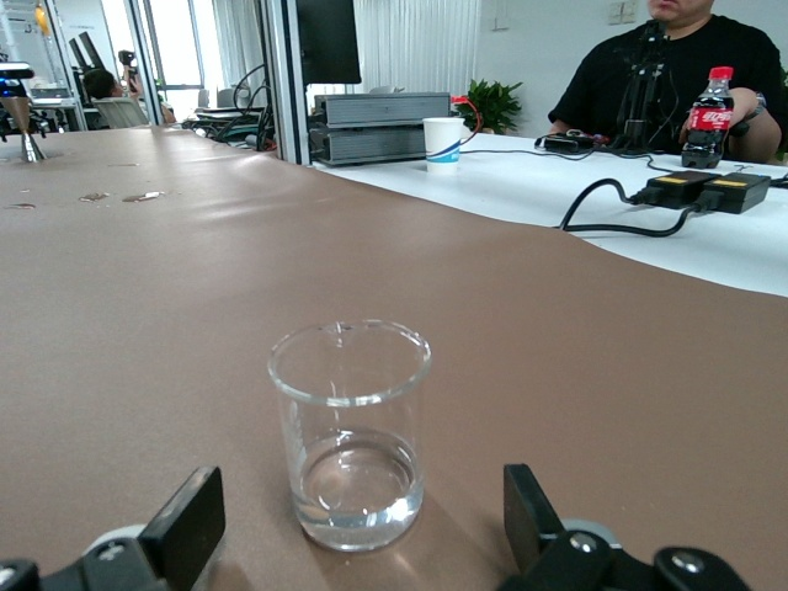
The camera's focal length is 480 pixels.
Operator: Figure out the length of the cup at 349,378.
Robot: around 8.1 cm
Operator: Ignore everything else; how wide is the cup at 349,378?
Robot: around 4.9 cm
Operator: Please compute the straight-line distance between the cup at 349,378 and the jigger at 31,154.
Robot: around 105.6 cm
